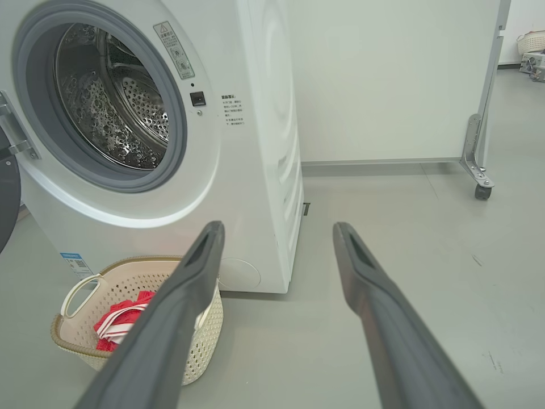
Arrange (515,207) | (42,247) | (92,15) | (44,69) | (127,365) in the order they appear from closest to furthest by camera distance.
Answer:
(127,365) → (92,15) → (44,69) → (515,207) → (42,247)

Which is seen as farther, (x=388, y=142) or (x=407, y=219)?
(x=388, y=142)

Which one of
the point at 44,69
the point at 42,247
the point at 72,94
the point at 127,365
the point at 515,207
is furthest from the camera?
the point at 42,247

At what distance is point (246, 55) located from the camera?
0.397 metres

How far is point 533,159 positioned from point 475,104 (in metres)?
0.446

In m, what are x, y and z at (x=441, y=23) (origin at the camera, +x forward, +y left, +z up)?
(0.783, -0.461, 0.493)

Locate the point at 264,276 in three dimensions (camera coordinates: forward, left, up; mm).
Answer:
(605, 18, -159)

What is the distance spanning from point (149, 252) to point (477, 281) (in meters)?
0.748

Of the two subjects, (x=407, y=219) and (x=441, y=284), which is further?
(x=407, y=219)

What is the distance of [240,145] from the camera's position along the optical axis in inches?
18.02

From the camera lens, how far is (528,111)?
154.0 cm

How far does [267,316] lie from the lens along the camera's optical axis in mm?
614

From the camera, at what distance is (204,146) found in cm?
48.7

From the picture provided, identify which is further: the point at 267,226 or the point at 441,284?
the point at 441,284

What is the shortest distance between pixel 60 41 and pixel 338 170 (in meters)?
1.000

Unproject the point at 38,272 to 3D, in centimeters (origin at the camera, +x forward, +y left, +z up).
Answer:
(87.5, 77.6, -22.5)

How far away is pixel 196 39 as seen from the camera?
1.286ft

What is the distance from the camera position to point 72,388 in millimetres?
514

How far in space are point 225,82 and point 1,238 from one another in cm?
53.2

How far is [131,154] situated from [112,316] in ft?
1.161

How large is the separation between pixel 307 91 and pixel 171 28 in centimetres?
63.0

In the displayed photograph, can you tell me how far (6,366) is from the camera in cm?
57.3

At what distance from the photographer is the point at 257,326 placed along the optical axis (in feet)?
1.946
